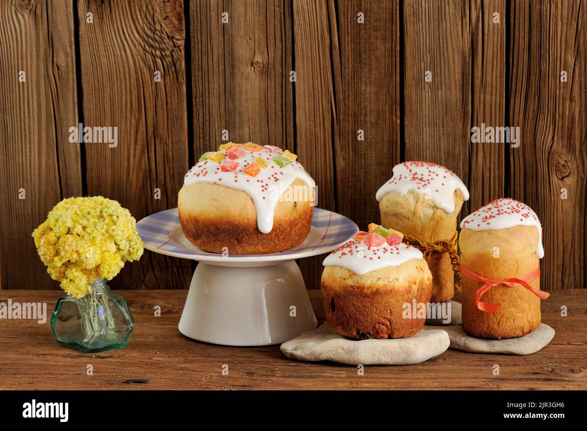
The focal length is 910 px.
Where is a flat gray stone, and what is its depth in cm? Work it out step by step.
Position in the image: (365, 348)
Edge pixels: (281, 348), (448, 348)
Size in the image = 448 - 281 = 167 px
Physical size ≈ 16.7 cm
Distance = focal length × physical size / size in the image = 910 × 16.7 / 167 = 91.0 cm
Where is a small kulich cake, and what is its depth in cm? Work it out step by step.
Position in the image: (425, 214)
Edge pixels: (411, 162), (449, 298)
Size in the image = √((449 - 411)² + (298 - 162)²) = 141 px
Physical size ≈ 15.4 cm
Distance = focal length × physical size / size in the image = 910 × 15.4 / 141 = 99.4 cm
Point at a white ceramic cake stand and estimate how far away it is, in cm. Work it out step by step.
Position in the image: (246, 284)
Edge pixels: (146, 247), (355, 233)
Size in the image = √((355 - 146)² + (247 - 233)²) = 209 px
Physical size ≈ 22.8 cm
Distance = focal length × physical size / size in the image = 910 × 22.8 / 209 = 99.3 cm
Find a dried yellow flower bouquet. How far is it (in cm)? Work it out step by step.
Position in the image: (87, 270)
Edge pixels: (85, 198), (93, 350)
Size in the image = √((93 - 85)² + (350 - 198)²) = 152 px
Physical size ≈ 15.8 cm
Distance = focal length × physical size / size in the image = 910 × 15.8 / 152 = 94.6 cm
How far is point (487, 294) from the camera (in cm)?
93.8
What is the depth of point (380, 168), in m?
1.136
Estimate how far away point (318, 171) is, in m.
1.145
